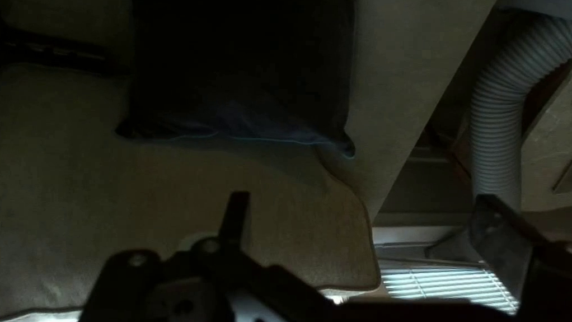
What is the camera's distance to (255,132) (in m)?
0.731

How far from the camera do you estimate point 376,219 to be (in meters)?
1.450

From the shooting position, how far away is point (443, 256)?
1.438 metres

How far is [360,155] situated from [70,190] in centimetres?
55.2

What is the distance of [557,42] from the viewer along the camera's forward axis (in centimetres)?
90.5

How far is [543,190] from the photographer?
4.386 feet

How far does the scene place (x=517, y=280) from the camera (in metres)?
0.131

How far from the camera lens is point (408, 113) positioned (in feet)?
2.679

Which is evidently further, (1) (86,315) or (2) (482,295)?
(2) (482,295)

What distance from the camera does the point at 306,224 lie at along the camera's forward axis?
2.574ft

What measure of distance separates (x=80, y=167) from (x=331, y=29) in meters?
0.487

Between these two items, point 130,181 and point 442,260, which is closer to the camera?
point 130,181

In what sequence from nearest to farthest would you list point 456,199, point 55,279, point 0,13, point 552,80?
point 55,279, point 0,13, point 552,80, point 456,199

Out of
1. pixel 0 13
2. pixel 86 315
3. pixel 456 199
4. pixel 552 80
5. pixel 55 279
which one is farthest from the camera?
pixel 456 199

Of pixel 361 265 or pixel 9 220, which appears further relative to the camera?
pixel 361 265

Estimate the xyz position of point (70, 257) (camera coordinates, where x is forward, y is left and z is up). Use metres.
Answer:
(0.657, 0.348, -0.156)

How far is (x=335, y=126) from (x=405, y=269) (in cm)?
83.1

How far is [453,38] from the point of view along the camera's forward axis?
0.733 meters

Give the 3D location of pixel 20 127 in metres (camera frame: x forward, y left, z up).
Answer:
(0.735, 0.477, 0.059)

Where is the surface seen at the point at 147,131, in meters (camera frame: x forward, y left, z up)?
(0.750, 0.254, 0.053)

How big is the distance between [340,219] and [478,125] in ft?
1.674

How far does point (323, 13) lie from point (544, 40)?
0.568m

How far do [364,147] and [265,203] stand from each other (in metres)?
0.246
